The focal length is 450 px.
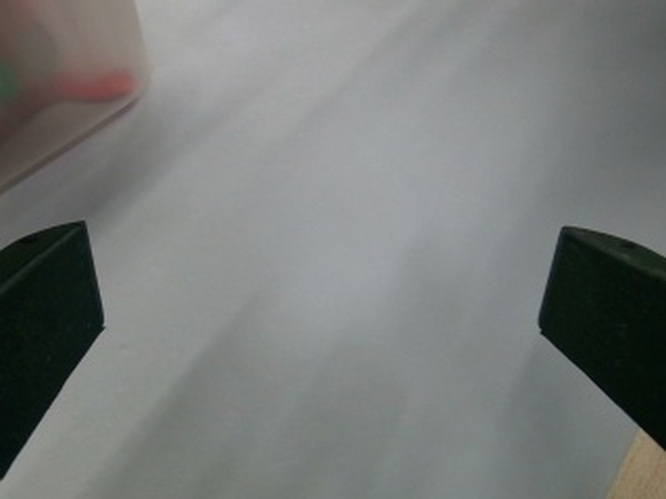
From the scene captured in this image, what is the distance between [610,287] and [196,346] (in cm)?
10.3

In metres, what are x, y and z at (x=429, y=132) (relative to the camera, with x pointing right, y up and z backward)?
(0.036, 0.045, -0.176)

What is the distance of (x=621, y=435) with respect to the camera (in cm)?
12.6

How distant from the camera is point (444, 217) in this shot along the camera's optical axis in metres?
0.157

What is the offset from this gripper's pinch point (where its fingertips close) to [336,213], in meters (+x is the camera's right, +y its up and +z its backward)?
(0.002, 0.015, -0.044)

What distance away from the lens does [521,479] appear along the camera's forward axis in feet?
0.391

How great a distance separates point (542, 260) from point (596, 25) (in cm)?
12.6

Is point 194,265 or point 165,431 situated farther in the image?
point 194,265

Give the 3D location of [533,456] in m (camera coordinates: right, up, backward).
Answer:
(0.052, -0.054, -0.122)

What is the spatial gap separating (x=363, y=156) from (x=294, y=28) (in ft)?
0.261

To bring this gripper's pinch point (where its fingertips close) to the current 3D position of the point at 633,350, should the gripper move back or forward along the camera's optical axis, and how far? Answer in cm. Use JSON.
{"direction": "back", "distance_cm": 3.8}

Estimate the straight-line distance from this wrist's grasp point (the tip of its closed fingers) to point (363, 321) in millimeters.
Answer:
33

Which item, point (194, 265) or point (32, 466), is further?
point (194, 265)

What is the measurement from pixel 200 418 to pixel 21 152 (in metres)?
0.111

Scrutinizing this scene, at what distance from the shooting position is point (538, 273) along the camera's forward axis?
0.487ft

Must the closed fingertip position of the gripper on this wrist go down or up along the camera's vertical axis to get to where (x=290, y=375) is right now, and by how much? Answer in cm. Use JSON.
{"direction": "down", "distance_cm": 3.4}

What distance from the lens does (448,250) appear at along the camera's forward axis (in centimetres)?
15.1

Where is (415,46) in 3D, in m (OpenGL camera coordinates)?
(0.035, 0.088, -0.200)

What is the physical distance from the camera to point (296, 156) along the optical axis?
0.167 m

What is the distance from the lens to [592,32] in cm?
20.7

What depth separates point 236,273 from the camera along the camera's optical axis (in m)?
0.143

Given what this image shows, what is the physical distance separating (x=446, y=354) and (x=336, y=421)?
0.037 metres

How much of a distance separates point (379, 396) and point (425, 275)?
41 mm

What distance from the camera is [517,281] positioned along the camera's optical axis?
0.147m

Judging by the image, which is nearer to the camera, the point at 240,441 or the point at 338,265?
the point at 240,441
